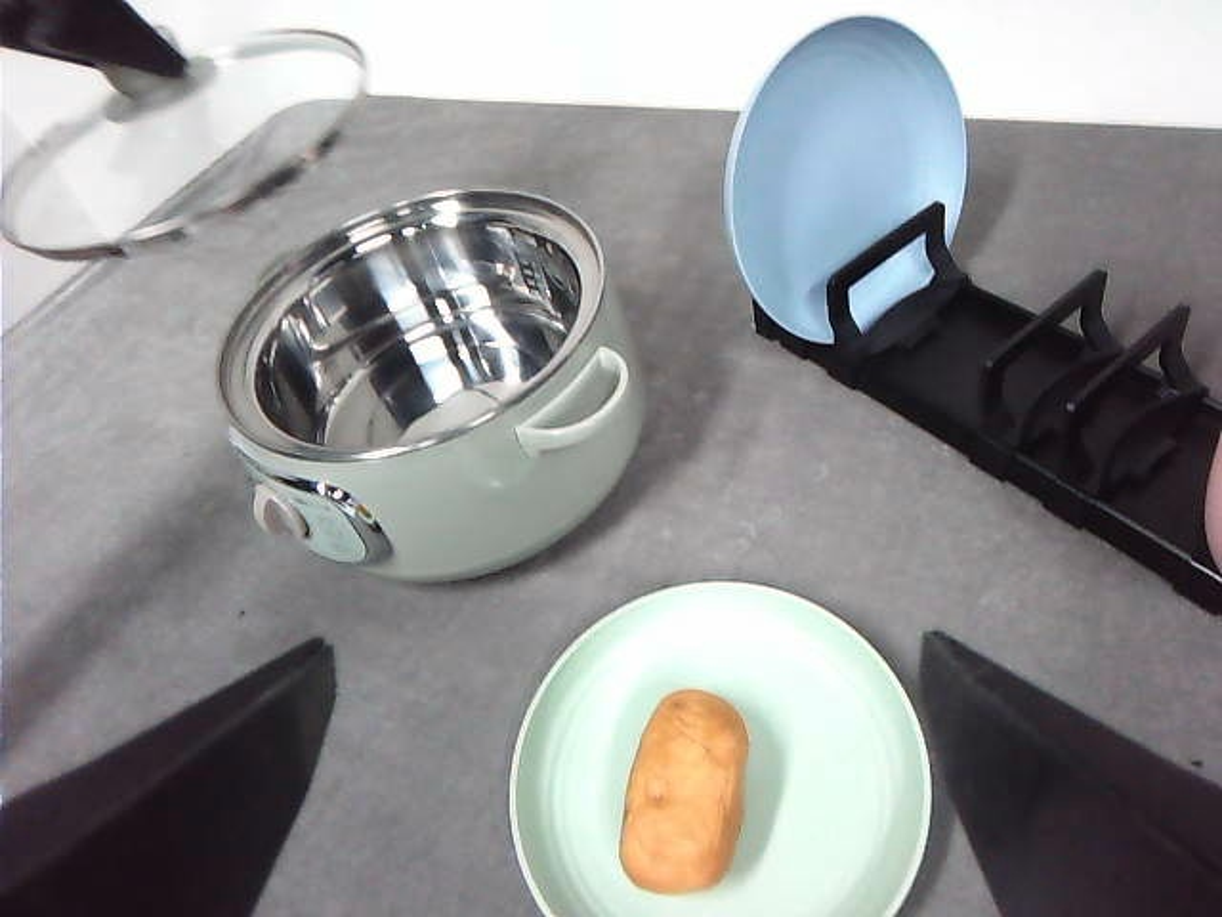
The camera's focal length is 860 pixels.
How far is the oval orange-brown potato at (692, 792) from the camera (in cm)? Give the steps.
Actual size ≈ 5.2 cm
Edge pixels: (626, 785), (742, 798)
Apparent size = √((742 - 626)² + (798 - 785)²) = 117 px
Depth = focal length × actual size / apparent size = 860 × 5.2 / 117 = 38.2 cm
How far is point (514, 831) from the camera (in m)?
0.41
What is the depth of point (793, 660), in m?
0.46
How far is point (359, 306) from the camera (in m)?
0.59
